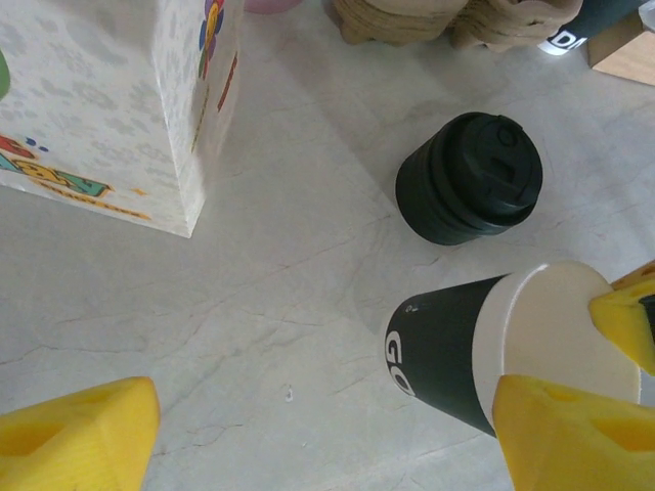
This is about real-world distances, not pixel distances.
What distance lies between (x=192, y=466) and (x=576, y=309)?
0.244 metres

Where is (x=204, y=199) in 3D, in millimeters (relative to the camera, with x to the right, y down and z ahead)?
(-86, -34, 293)

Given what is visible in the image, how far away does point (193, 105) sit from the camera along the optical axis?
164mm

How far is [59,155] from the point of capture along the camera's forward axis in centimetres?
17.9

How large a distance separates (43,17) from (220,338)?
8.75 inches

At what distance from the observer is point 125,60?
0.100m

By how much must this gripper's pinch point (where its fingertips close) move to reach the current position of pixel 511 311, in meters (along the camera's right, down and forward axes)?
(0.077, -0.009, 0.071)

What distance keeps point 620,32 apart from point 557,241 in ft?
0.744

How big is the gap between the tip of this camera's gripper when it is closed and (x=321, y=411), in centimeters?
21.3

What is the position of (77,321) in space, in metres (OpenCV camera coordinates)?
(-0.159, 0.049, 0.260)

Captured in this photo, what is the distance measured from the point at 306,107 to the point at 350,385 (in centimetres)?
22.4

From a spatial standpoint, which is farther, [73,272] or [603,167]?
[603,167]

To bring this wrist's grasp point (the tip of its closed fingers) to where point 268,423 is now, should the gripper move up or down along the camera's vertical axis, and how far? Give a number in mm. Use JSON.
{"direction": "down", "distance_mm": 88}

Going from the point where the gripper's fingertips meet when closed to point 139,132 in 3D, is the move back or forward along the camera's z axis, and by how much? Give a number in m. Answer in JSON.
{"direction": "forward", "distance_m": 0.046}

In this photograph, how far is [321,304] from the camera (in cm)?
30.4

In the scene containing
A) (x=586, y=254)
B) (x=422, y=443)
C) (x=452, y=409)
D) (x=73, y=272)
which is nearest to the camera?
(x=452, y=409)

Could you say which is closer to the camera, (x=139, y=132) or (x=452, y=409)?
(x=139, y=132)

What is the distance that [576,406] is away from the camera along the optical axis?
7.3cm

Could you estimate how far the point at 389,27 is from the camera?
0.991 feet

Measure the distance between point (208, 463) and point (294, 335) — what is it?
101 millimetres

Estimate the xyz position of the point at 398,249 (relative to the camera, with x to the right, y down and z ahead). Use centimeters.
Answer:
(6.3, 0.2, 33.0)

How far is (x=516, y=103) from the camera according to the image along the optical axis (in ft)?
1.294

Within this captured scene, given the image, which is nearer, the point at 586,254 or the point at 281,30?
the point at 281,30

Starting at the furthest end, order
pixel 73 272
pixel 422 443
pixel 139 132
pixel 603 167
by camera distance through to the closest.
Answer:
pixel 603 167, pixel 422 443, pixel 73 272, pixel 139 132

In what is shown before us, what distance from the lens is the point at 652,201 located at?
0.416 meters

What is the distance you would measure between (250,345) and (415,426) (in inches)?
5.51

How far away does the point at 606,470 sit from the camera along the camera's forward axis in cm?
5.8
